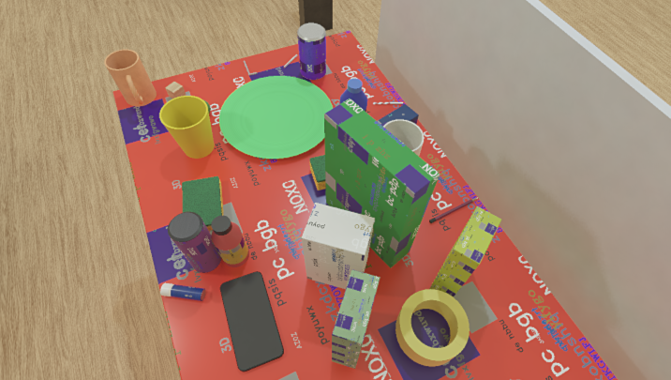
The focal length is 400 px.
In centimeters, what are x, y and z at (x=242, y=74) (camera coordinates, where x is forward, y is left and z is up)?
(101.4, 23.6, 29.2)

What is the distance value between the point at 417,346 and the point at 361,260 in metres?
0.166

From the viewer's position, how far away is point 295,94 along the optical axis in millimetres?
969

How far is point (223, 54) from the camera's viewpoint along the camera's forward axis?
2.133 metres

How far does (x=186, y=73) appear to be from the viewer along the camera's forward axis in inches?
39.87

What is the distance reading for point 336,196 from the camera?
74.2cm

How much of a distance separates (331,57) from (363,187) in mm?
554

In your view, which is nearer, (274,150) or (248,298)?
(248,298)

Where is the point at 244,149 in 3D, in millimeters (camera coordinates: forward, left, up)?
(862, 197, 87)

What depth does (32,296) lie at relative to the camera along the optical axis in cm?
141.7

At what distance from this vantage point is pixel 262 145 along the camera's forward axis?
2.870ft

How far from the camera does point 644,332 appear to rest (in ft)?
2.194

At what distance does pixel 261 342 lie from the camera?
2.137ft

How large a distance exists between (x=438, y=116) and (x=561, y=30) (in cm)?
44.1

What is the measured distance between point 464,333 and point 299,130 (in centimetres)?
54.5

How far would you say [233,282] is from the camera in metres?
0.706

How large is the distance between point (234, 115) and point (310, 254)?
1.465ft

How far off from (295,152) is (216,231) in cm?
28.7

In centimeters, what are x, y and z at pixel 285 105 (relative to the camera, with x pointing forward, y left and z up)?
(95.1, 12.0, 20.1)
